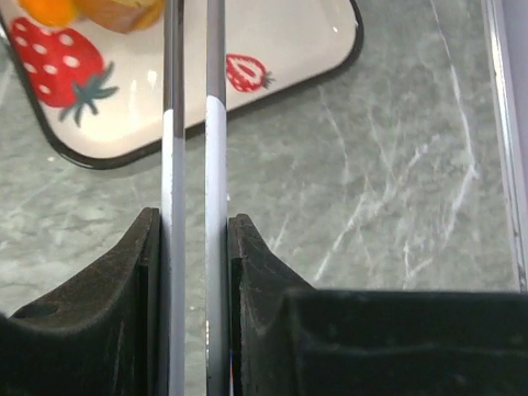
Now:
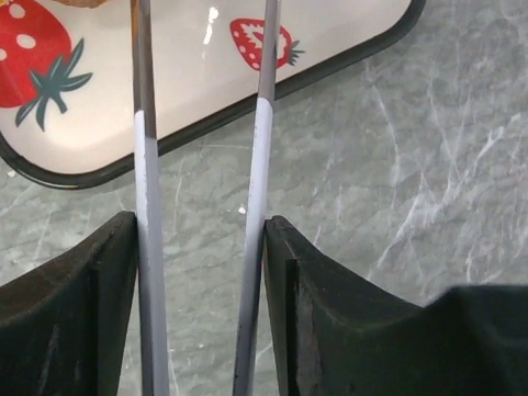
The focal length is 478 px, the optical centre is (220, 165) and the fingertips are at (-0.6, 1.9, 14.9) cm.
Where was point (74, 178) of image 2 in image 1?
[100, 161]
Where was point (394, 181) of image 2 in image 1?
[345, 181]
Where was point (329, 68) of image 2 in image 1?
[292, 91]
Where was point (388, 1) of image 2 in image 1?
[335, 46]
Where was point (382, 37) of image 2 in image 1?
[332, 71]
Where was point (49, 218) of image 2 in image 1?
[78, 196]
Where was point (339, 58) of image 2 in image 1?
[299, 85]
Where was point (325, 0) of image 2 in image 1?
[289, 43]
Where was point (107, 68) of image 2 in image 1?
[129, 84]
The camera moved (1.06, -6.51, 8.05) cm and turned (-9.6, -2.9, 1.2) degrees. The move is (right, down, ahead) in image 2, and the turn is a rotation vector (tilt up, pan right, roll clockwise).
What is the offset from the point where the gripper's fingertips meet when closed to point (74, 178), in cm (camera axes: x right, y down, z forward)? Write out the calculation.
Same point in image 1: (100, 161)
Lens distortion: small
With the camera's turn undone = (100, 161) rotated by (9.6, 2.9, -1.2) degrees = (123, 83)
Shift in y = 83 − 178 = -95 px
Pixels from centre = 83 − 165 = -82 px
Depth = (focal length × move down − pixels from centre × move ahead) / shift = (478 × (-6.51) − (-82) × 8.05) / (-95) = (-3111.78 − (-660.1)) / (-95) = -2451.68 / (-95) = 25.8 cm
Right of the camera = (x − centre x) × depth / focal length = (74 − 220) × 25.8 / 478 = -7.9 cm
Down from the camera = (y − centre y) × depth / focal length = (178 − 165) × 25.8 / 478 = 0.7 cm
Offset = (right, down, depth) − fingertips = (-7.9, 0.7, 25.8) − (-0.6, 1.9, 14.9) = (-7.3, -1.2, 10.9) cm
Between the fingers? no
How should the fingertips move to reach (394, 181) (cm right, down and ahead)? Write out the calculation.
Same point in image 1: (345, 181)
Lens distortion: small
With the camera's turn undone = (345, 181) rotated by (9.6, 2.9, -1.2) degrees = (372, 97)
Shift in y = 97 − 181 = -84 px
Pixels from centre = 97 − 165 = -68 px
Depth = (focal length × move down − pixels from centre × move ahead) / shift = (478 × (-6.51) − (-68) × 8.05) / (-84) = (-3111.78 − (-547.4)) / (-84) = -2564.38 / (-84) = 30.5 cm
Right of the camera = (x − centre x) × depth / focal length = (394 − 220) × 30.5 / 478 = 11.1 cm
Down from the camera = (y − centre y) × depth / focal length = (181 − 165) × 30.5 / 478 = 1.0 cm
Offset = (right, down, depth) − fingertips = (11.1, 1.0, 30.5) − (-0.6, 1.9, 14.9) = (11.7, -0.9, 15.6) cm
Between the fingers? no
